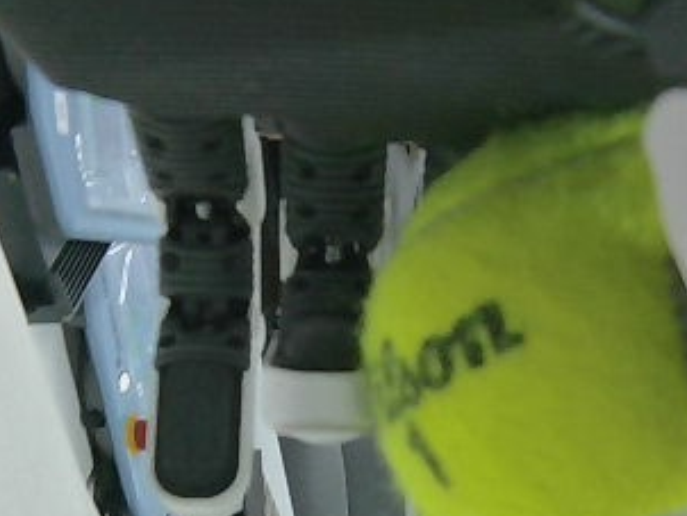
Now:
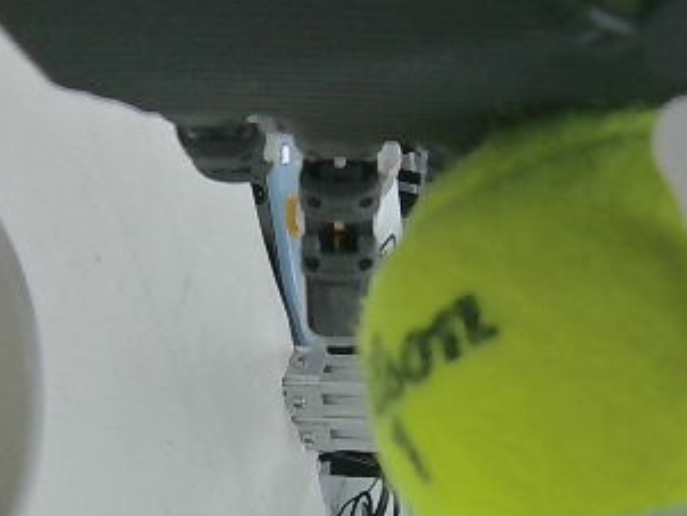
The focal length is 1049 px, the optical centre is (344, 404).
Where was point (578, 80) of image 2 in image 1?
on the gripper
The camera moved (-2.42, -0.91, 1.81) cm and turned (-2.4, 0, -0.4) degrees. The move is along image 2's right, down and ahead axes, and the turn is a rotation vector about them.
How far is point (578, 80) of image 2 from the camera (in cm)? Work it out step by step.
Same point in image 1: it moves with the camera, so can't triangulate
Depth by eye ≈ 9.9 cm
